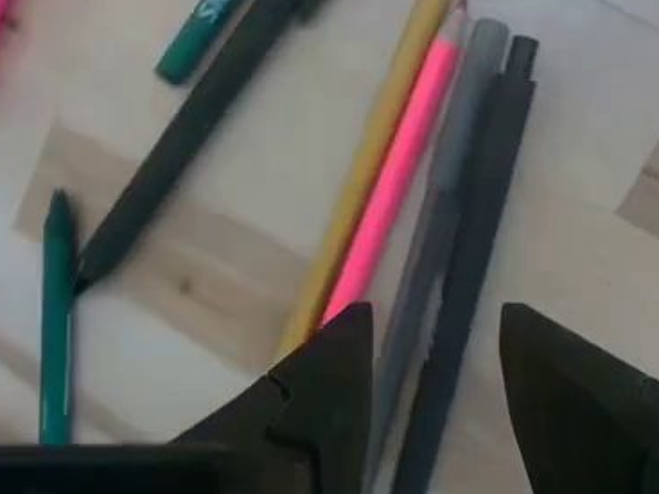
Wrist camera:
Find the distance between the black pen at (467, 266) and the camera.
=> The camera is 14.7cm from the black pen at (467, 266).
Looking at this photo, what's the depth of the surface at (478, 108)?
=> Maybe 14.4cm.
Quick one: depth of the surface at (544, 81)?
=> Somewhere near 14.0cm.
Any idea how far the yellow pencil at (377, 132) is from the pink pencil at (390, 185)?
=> roughly 1.5cm
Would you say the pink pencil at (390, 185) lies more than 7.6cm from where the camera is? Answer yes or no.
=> Yes.
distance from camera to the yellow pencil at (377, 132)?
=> I'd say 15.1cm.
